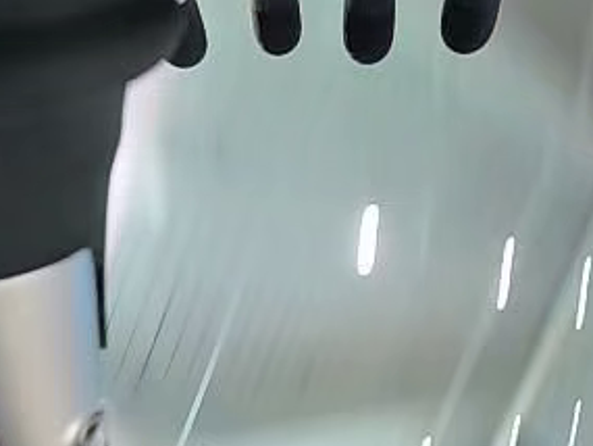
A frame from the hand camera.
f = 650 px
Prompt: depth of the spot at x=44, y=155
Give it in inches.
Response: Maybe 2.3in.

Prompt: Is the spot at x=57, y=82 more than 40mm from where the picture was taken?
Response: Yes

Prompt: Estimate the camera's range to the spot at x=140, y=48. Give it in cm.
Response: 6.1cm from the camera.

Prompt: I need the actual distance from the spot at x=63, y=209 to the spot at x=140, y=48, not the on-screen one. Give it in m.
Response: Straight line: 0.016m.

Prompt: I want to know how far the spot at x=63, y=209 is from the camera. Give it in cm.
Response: Close to 6.2cm.

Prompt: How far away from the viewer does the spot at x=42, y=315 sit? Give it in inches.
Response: I'd say 2.5in.

